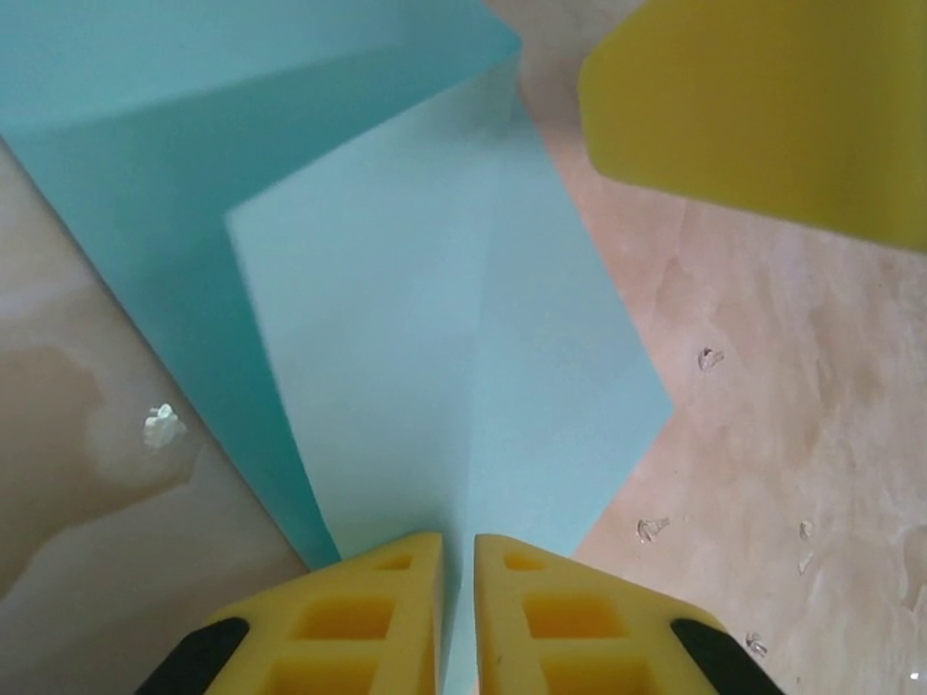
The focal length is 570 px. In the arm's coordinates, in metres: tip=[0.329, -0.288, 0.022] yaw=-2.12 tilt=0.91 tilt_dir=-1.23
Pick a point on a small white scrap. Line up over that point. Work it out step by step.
Small white scrap: pixel (162, 430)
Where the gripper would land: (432, 555)
Error right in the picture ≈ -0.045 m
Error up in the picture ≈ 0.020 m
Picture right, in the arm's axes = (cos(yaw), sin(yaw)) = (cos(-2.12), sin(-2.12)) = (-0.522, -0.853)
Picture up, in the arm's axes = (-sin(yaw), cos(yaw)) = (0.853, -0.522)
Move = error right · picture right + error up · picture up = -0.045 · (-0.522, -0.853) + 0.020 · (0.853, -0.522) = (0.041, 0.028) m
Goal = tip + move = (0.329, -0.288) + (0.041, 0.028) = (0.370, -0.260) m
Distance to move = √(0.041² + 0.028²) = 0.050 m
Lined up already (within 0.02 m)? 0.050 ≥ 0.02, so no
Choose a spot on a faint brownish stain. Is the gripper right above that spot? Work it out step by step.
Faint brownish stain: pixel (52, 488)
Where the gripper would land: (432, 555)
Error right in the picture ≈ -0.057 m
Error up in the picture ≈ 0.012 m
Picture right, in the arm's axes = (cos(yaw), sin(yaw)) = (cos(-2.12), sin(-2.12)) = (-0.522, -0.853)
Picture up, in the arm's axes = (-sin(yaw), cos(yaw)) = (0.853, -0.522)
Move = error right · picture right + error up · picture up = -0.057 · (-0.522, -0.853) + 0.012 · (0.853, -0.522) = (0.040, 0.042) m
Goal = tip + move = (0.329, -0.288) + (0.040, 0.042) = (0.369, -0.246) m
Distance to move = √(0.040² + 0.042²) = 0.058 m
Lined up (within 0.02 m)? 0.058 ≥ 0.02, so no
